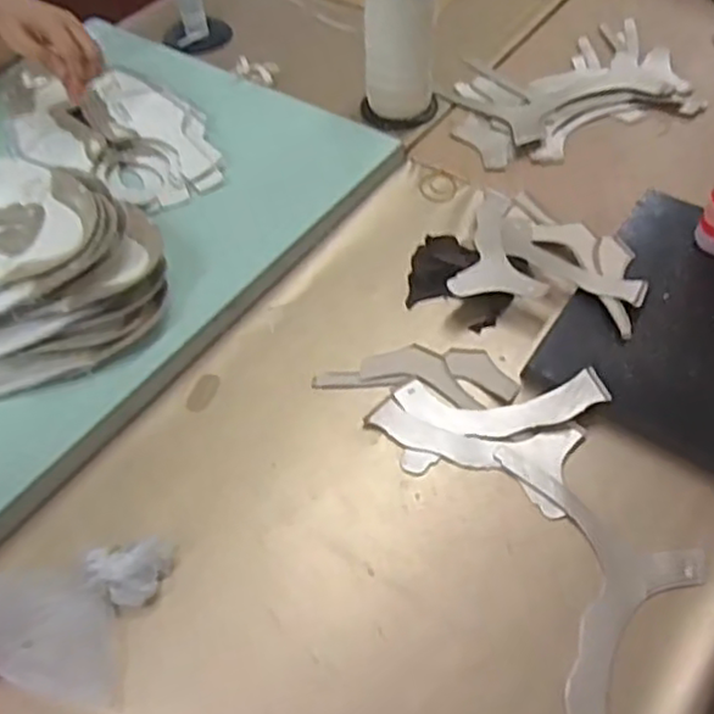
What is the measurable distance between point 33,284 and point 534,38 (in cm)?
74.3

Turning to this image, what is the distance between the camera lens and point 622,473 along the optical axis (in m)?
0.636

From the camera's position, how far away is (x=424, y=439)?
26.35 inches

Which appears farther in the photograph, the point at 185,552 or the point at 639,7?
the point at 639,7

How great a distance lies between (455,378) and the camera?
2.332 ft

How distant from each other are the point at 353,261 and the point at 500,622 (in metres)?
0.402

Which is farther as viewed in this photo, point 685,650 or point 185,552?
point 185,552

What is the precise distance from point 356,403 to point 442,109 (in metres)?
0.469

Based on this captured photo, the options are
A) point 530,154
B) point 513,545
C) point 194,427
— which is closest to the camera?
point 513,545

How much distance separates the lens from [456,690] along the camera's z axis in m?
0.539

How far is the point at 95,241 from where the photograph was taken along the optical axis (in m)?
0.718

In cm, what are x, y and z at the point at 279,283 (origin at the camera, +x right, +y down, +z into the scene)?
(-8.1, -7.7, 79.9)

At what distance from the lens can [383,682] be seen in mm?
543

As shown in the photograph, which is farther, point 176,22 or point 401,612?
point 176,22

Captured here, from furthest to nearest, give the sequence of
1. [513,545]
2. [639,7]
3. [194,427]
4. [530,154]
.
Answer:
[639,7], [530,154], [194,427], [513,545]

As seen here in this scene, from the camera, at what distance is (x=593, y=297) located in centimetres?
72.8

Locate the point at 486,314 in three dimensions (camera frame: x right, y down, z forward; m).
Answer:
(0.131, -0.042, 0.756)

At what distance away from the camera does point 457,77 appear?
3.285ft

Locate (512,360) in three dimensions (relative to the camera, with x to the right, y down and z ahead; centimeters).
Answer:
(14.9, 0.3, 71.9)

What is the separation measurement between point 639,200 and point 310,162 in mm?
373

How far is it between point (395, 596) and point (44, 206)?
0.494 metres

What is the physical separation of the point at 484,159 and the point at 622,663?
0.597 metres

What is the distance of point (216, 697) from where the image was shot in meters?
0.548
